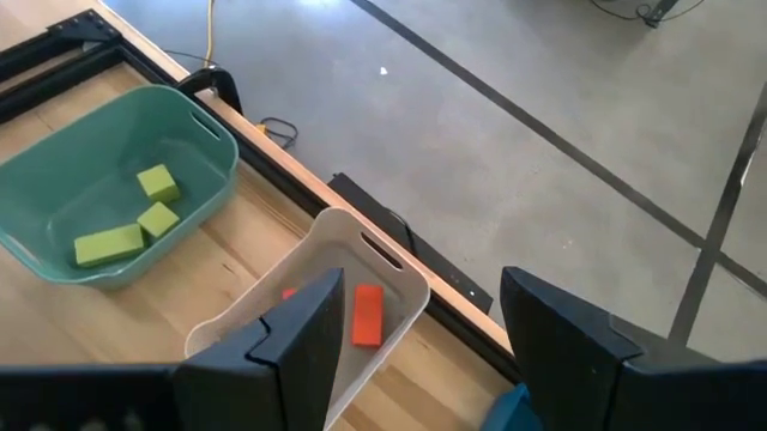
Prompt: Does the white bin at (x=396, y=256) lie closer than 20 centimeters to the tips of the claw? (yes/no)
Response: No

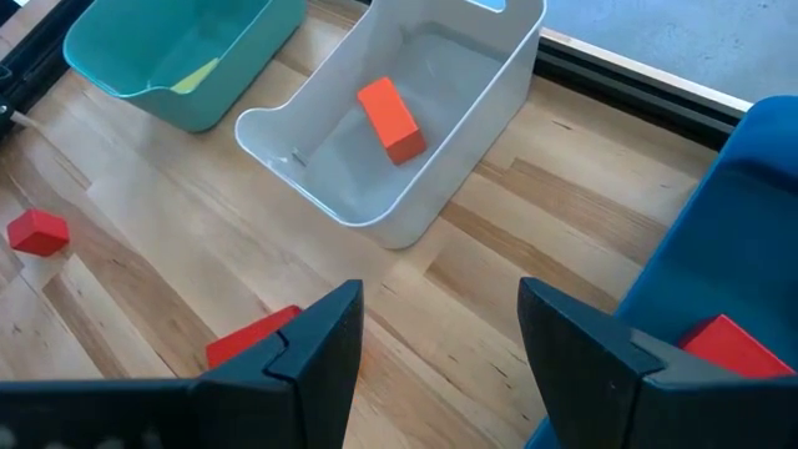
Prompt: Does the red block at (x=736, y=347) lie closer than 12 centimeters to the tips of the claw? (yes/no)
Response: No

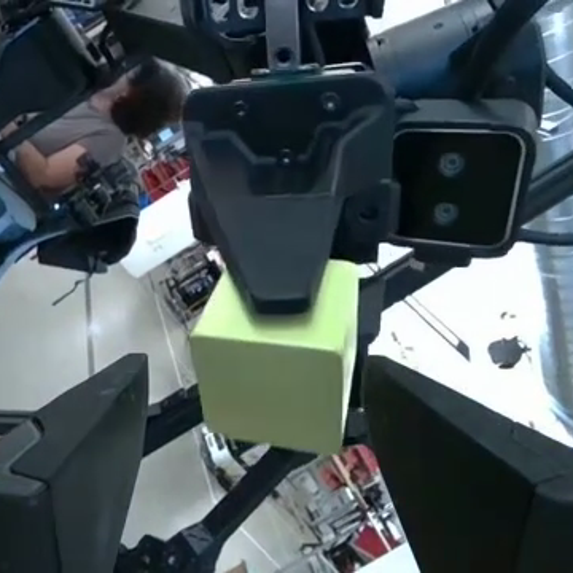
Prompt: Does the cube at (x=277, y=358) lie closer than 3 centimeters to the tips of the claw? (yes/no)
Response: Yes

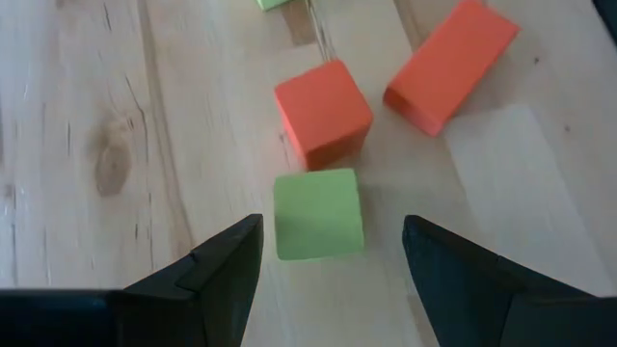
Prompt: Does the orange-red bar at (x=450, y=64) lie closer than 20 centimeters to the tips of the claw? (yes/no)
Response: Yes

